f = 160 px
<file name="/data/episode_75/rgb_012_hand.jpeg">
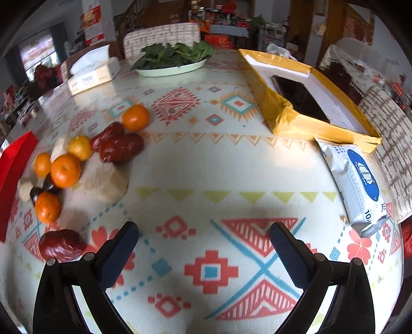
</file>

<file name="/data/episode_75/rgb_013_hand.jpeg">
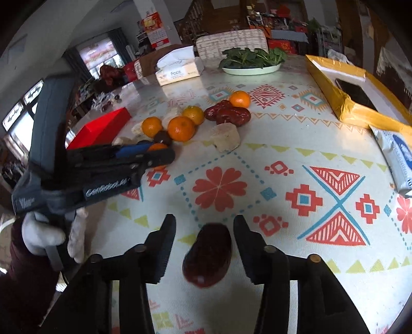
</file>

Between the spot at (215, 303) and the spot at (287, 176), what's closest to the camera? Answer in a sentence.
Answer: The spot at (215, 303) is closer to the camera.
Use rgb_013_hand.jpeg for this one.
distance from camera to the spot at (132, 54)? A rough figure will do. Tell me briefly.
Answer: Roughly 462 cm.
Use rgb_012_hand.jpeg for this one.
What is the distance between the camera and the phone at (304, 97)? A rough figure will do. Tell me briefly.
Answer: Approximately 21 cm.
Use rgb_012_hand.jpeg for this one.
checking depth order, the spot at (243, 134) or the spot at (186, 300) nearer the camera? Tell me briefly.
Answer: Looks like the spot at (186, 300).
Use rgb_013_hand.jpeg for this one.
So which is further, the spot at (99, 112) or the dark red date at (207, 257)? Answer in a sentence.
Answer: The spot at (99, 112) is farther.
